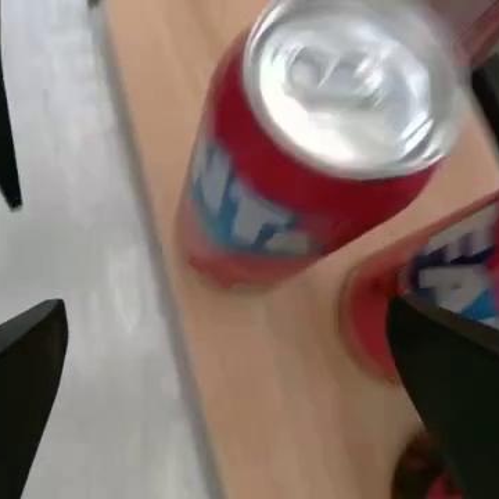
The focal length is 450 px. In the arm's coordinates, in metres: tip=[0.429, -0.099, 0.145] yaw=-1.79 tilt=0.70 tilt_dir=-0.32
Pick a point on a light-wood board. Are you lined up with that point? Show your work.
Light-wood board: pixel (226, 348)
Where the gripper would land if lowered vertically: (186, 362)
Error right in the picture ≈ 0.018 m
Error up in the picture ≈ 0.006 m
Picture right, in the arm's axes = (cos(yaw), sin(yaw)) = (cos(-1.79), sin(-1.79)) = (-0.217, -0.976)
Picture up, in the arm's axes = (-sin(yaw), cos(yaw)) = (0.976, -0.217)
Move = error right × picture right + error up × picture up = 0.018 × (-0.217, -0.976) + 0.006 × (0.976, -0.217) = (0.002, -0.019) m
Target = tip + move = (0.429, -0.099) + (0.002, -0.019) = (0.431, -0.118) m
Distance to move = √(0.002² + (-0.019)²) = 0.019 m
Lined up (within 0.02 m)? 0.019 < 0.02, so yes
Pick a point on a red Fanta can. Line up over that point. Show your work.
Red Fanta can: pixel (323, 139)
Where the gripper would land if lowered vertically: (186, 362)
Error right in the picture ≈ 0.022 m
Error up in the picture ≈ 0.043 m
Picture right, in the arm's axes = (cos(yaw), sin(yaw)) = (cos(-1.79), sin(-1.79)) = (-0.217, -0.976)
Picture up, in the arm's axes = (-sin(yaw), cos(yaw)) = (0.976, -0.217)
Move = error right × picture right + error up × picture up = 0.022 × (-0.217, -0.976) + 0.043 × (0.976, -0.217) = (0.037, -0.031) m
Target = tip + move = (0.429, -0.099) + (0.037, -0.031) = (0.466, -0.130) m
Distance to move = √(0.037² + (-0.031)²) = 0.048 m
Lined up to begin with (within 0.02 m)? 0.048 ≥ 0.02, so no
